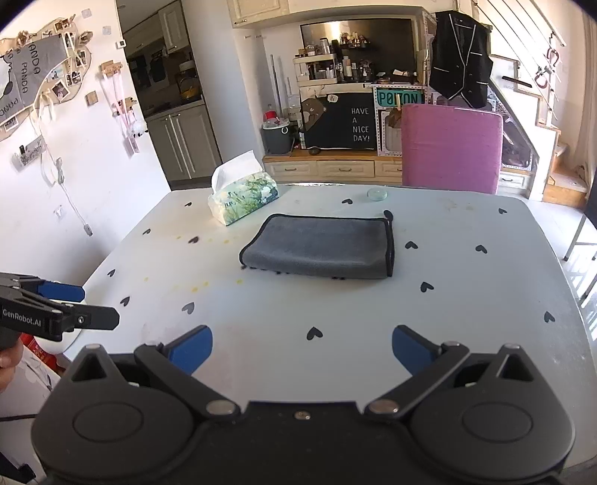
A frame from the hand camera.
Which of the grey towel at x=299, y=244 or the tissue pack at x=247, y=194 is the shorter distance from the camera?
The grey towel is closer.
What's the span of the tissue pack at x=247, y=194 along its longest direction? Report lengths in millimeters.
About 184 millimeters.
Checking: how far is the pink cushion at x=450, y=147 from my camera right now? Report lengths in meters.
The camera is 1.594 meters from the pink cushion at x=450, y=147.
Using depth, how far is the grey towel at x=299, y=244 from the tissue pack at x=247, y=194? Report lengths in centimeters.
I get 22.3 centimeters.
